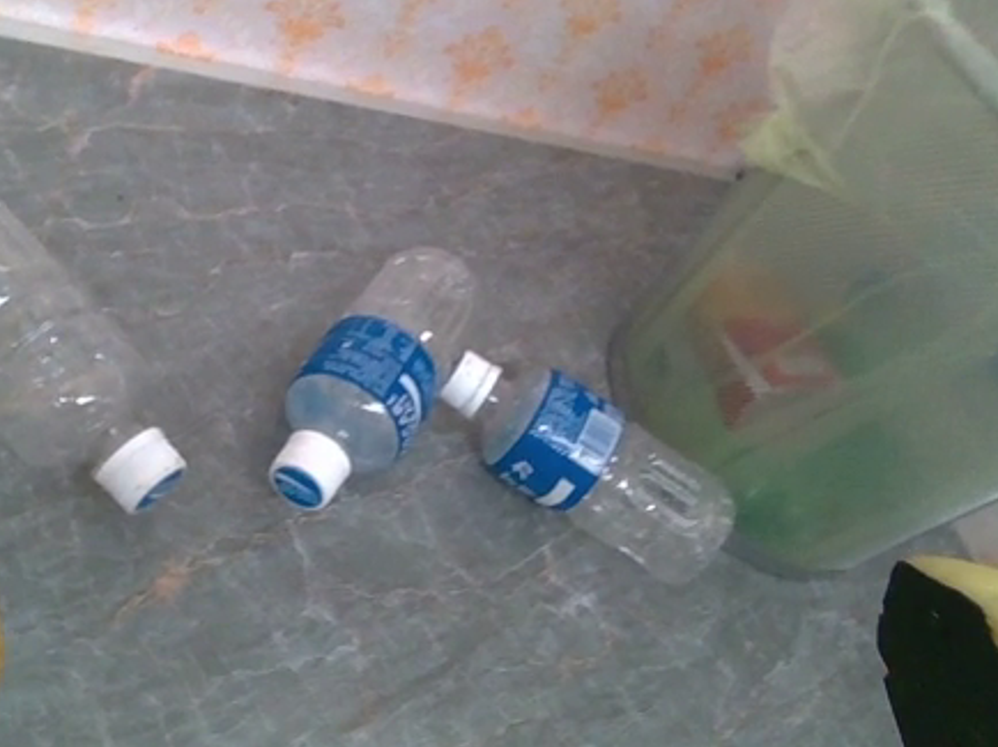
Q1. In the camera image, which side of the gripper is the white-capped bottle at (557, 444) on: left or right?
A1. right

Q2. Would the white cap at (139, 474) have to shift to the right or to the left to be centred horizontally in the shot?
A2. right

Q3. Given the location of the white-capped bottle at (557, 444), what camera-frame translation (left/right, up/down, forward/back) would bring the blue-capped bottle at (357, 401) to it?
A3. right 9.6 cm; down 2.7 cm; forward 4.0 cm

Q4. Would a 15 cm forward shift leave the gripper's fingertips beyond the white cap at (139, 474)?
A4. no

